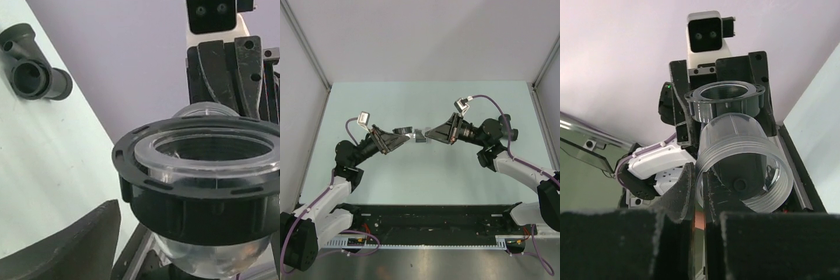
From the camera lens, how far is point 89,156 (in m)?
0.698

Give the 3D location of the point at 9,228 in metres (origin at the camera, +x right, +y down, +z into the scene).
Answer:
(-0.157, 0.109, 0.442)

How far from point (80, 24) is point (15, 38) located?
0.914 feet

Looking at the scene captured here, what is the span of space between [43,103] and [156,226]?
58.2cm

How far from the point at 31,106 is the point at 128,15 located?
1.135 feet

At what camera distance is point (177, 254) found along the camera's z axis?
114mm

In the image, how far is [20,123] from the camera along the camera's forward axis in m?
0.567

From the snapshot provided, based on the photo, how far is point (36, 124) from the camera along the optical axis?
601mm

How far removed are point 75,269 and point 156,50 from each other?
76.5 cm

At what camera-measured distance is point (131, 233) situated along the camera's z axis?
27.42 inches

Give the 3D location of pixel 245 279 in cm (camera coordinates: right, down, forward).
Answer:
(28.5, 38.2, 89.0)

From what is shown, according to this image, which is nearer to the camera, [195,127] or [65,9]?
[195,127]

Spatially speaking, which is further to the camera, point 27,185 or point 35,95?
point 35,95

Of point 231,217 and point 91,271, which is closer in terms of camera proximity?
point 231,217

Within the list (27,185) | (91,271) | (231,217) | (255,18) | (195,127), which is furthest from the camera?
(255,18)

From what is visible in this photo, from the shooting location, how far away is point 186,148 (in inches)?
5.46

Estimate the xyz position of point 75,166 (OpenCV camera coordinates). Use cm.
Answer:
(-11.2, 4.9, 63.9)

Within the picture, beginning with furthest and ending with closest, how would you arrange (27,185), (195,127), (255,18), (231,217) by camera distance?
(255,18) > (27,185) > (195,127) > (231,217)

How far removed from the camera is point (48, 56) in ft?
2.490

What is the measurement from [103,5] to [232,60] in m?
0.641

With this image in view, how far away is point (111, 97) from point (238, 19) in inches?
23.56

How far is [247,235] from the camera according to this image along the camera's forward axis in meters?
0.096

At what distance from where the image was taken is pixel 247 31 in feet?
0.979
